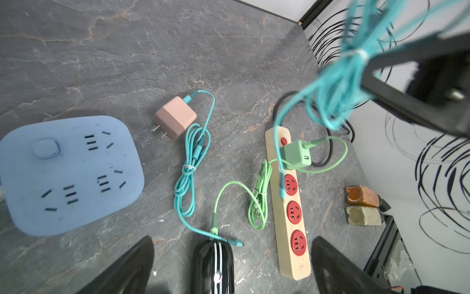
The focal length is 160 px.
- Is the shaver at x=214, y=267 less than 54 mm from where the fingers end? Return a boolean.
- False
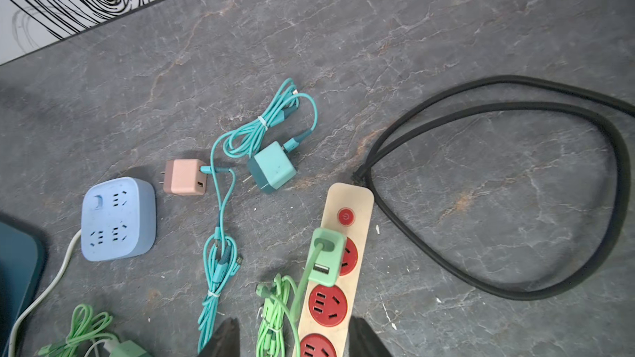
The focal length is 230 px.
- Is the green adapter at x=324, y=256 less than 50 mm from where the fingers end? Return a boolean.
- False
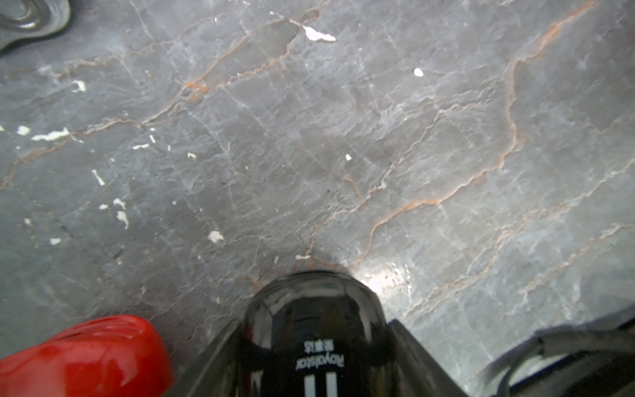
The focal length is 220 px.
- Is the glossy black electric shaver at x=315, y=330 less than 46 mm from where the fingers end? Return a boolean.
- True
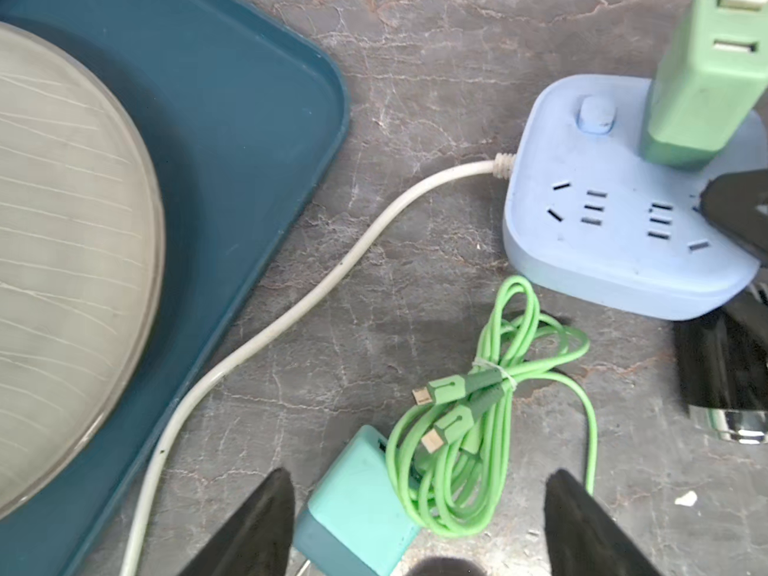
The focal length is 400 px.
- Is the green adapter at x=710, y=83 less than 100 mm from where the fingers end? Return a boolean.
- False
